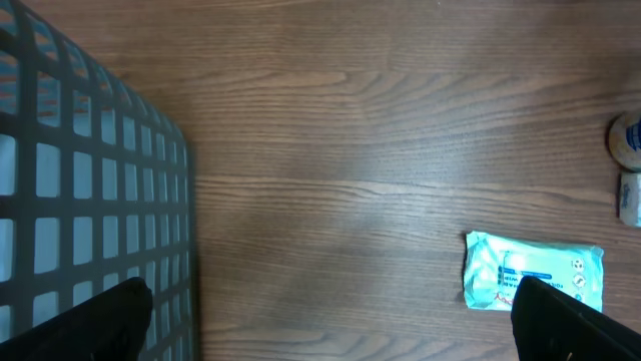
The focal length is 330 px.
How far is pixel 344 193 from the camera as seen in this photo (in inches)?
13.96

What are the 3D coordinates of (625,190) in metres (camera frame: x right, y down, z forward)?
(0.299, 0.009, 0.317)

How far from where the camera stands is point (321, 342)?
0.34 metres

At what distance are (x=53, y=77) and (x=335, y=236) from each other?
26.5cm

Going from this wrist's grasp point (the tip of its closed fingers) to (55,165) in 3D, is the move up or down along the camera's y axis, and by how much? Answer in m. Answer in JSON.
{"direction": "up", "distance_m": 0.041}

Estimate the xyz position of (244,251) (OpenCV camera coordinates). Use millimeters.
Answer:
(-85, 77, 359)

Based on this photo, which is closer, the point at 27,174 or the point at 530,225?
the point at 27,174

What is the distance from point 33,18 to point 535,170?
0.41 m

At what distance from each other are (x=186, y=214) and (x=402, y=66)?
0.910 ft

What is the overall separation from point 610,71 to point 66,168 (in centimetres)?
48.2

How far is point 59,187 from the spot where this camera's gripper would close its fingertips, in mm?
153

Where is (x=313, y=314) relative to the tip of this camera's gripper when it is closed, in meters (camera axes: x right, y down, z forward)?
(-0.008, 0.109, 0.252)

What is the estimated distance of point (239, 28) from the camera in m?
0.38

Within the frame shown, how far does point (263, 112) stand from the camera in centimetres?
37.0

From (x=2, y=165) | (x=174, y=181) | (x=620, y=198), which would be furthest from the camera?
(x=620, y=198)

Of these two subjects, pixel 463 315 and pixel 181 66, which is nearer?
pixel 463 315

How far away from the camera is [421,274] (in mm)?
340

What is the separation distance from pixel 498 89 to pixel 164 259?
1.206 feet

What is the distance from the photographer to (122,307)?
0.08 meters

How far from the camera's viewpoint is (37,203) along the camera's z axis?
5.94 inches

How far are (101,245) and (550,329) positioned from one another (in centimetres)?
21.8

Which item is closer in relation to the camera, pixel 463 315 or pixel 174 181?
pixel 174 181

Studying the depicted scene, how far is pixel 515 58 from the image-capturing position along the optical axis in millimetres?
349

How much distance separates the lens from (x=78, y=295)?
171 millimetres

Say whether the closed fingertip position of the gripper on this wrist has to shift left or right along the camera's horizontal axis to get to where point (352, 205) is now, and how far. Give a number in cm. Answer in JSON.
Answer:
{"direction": "right", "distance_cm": 3.3}

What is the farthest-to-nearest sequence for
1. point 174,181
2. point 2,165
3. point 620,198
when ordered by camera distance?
point 620,198 > point 174,181 > point 2,165

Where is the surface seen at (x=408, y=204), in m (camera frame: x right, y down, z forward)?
(0.092, 0.024, 0.347)
